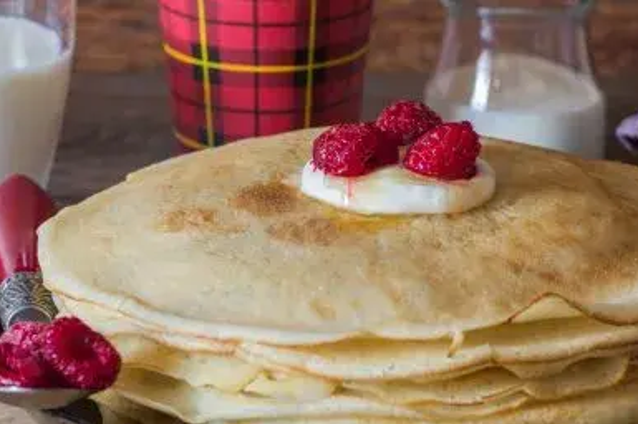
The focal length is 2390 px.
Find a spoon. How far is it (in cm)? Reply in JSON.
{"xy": [20, 280], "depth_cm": 72.2}
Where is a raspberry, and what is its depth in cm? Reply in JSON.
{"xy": [353, 149], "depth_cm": 68.6}
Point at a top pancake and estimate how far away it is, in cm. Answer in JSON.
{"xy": [363, 264], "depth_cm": 65.6}
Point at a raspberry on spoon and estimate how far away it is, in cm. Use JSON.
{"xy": [10, 366], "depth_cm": 63.3}
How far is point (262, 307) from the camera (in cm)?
64.2
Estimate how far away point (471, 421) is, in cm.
63.6
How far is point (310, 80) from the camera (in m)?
0.917
